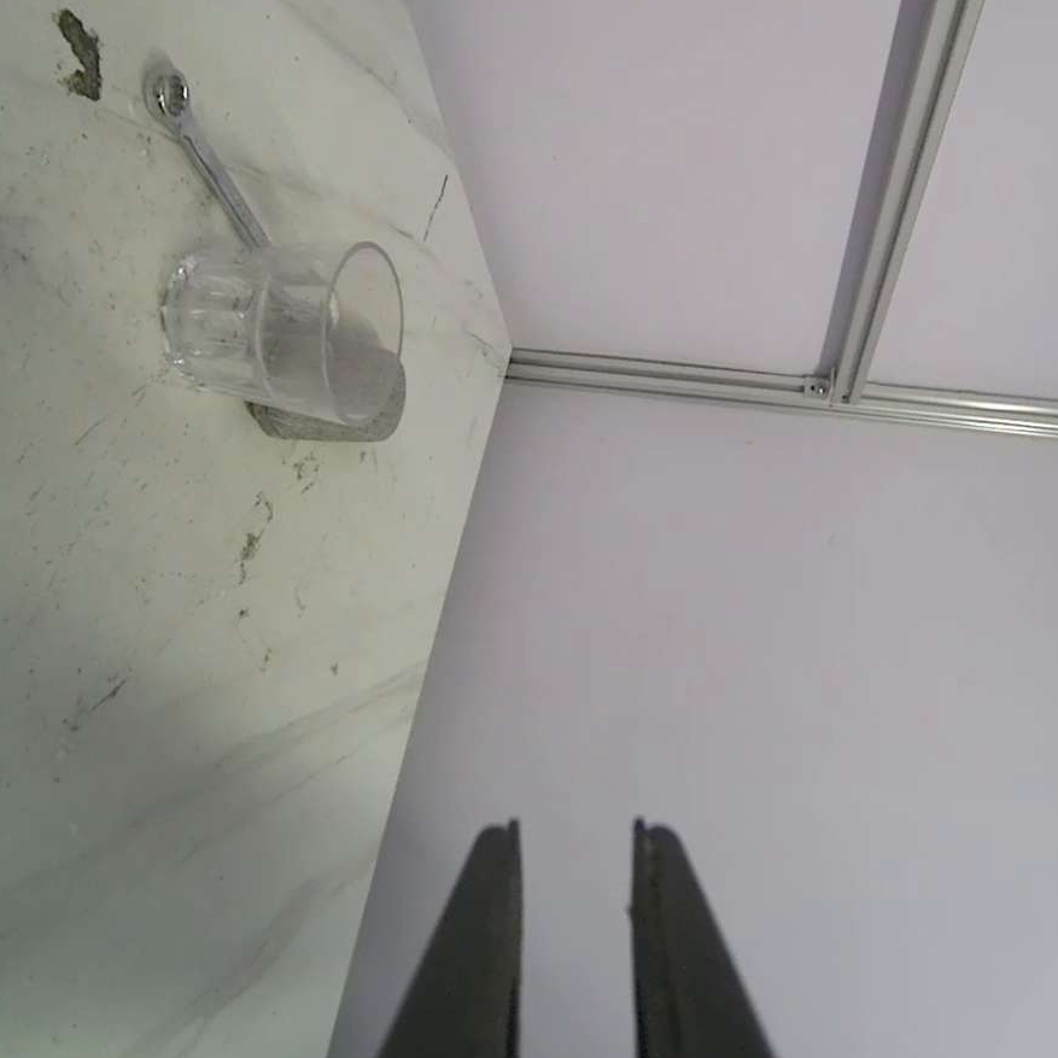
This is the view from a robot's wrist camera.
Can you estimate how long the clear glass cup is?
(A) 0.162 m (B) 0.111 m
B
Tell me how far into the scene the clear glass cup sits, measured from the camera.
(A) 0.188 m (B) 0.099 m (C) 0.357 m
C
